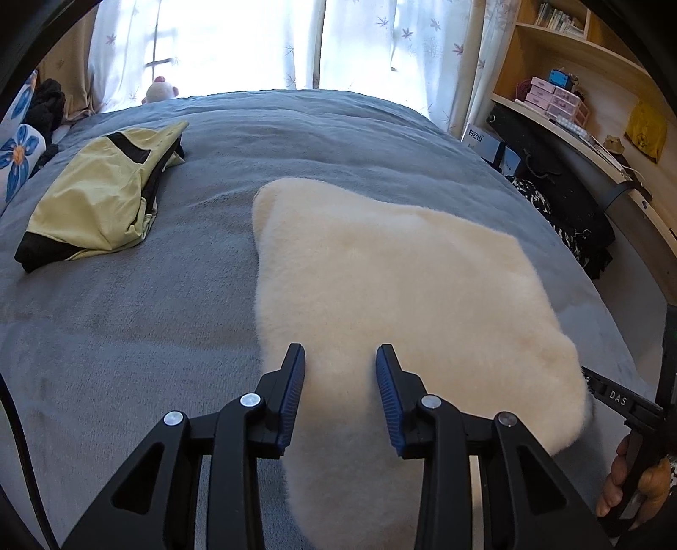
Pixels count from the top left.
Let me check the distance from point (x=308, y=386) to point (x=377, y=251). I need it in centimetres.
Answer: My estimate is 10.9 centimetres.
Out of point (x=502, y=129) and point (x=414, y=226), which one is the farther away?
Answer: Point (x=502, y=129), it's more distant.
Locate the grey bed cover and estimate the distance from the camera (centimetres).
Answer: (x=127, y=330), 16.9 centimetres
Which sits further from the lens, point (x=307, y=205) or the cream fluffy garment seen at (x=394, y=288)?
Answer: Point (x=307, y=205), it's more distant.
